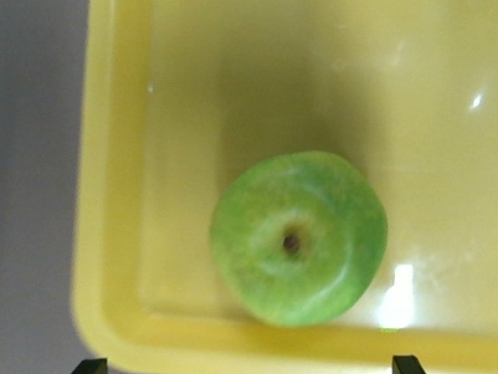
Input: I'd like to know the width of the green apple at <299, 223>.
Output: I'd put it at 2.8 in.
